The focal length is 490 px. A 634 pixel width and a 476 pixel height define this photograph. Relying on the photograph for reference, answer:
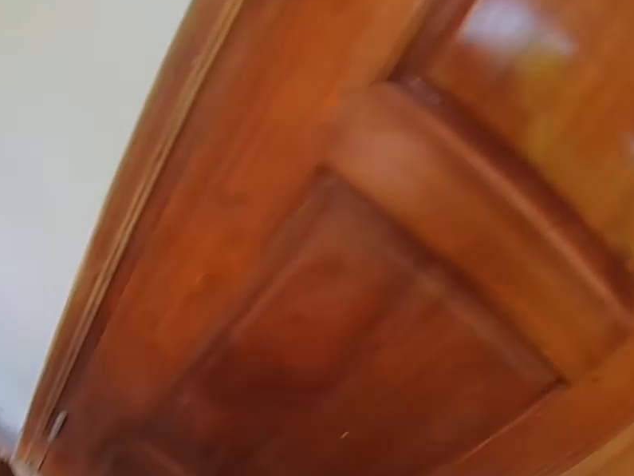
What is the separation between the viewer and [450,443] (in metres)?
0.586

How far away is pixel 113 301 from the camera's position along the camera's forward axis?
2.048 ft

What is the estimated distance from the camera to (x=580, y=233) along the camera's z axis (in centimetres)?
43.8

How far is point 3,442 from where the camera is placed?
0.910 meters

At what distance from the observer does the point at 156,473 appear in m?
0.791

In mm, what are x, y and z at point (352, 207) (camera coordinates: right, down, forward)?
(36, -31, 495)

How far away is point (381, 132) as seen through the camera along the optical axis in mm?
457

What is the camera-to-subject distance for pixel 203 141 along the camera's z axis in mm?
497

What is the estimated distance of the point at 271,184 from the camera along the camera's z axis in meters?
0.500

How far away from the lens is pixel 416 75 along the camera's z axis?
43.1 cm

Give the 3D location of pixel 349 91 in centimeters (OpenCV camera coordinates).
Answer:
(3.5, -13.6, 44.9)
